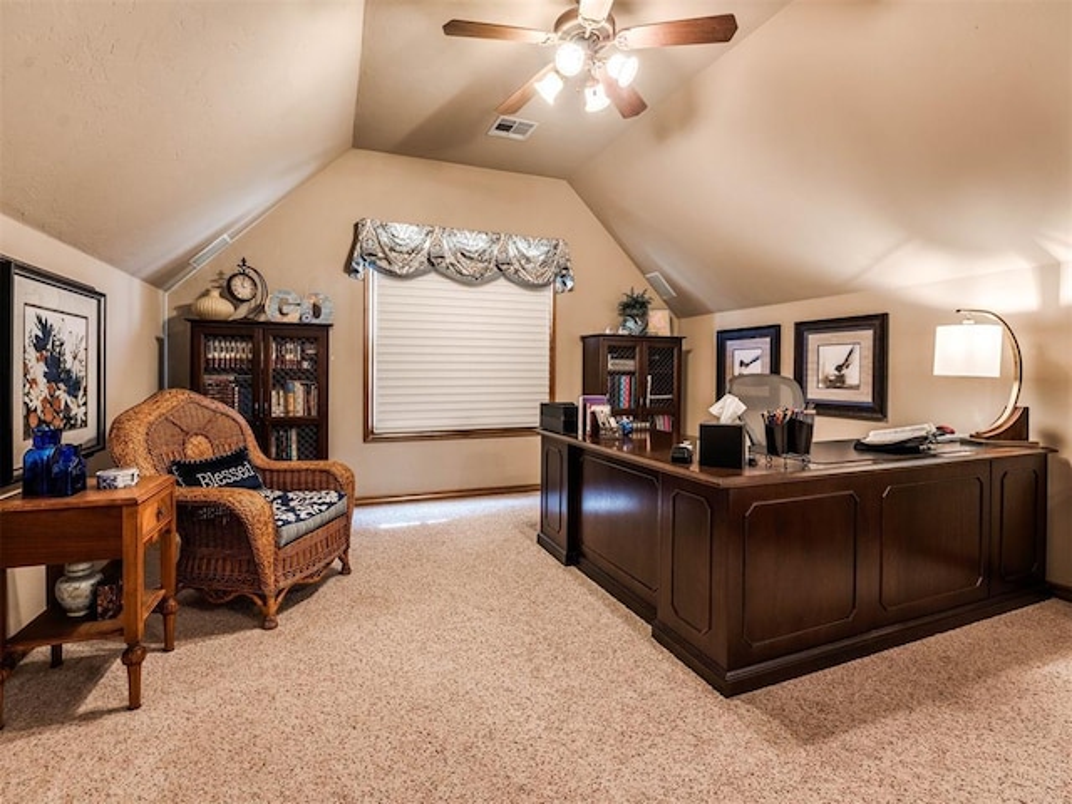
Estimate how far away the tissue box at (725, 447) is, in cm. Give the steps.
Endpoints: (698, 447), (746, 447)
Actual size ≈ 19.8 cm
Size in the image = 746 - 698 = 48 px
Focal length ≈ 540 px
Depth = focal length × actual size / size in the image = 540 × 19.8 / 48 = 222.8 cm
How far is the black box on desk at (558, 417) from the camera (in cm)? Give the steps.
Endpoints: (539, 419), (578, 419)
Actual size ≈ 25.2 cm
Size in the image = 578 - 539 = 39 px
Depth = focal length × actual size / size in the image = 540 × 25.2 / 39 = 348.9 cm
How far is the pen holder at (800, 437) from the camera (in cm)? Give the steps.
Endpoints: (800, 419), (800, 456)
Actual size ≈ 16.5 cm
Size in the image = 456 - 419 = 37 px
Depth = focal length × actual size / size in the image = 540 × 16.5 / 37 = 240.8 cm
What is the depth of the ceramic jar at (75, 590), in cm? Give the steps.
Endpoints: (78, 563), (78, 617)
Actual size ≈ 20.5 cm
Size in the image = 617 - 563 = 54 px
Depth = focal length × actual size / size in the image = 540 × 20.5 / 54 = 205.0 cm
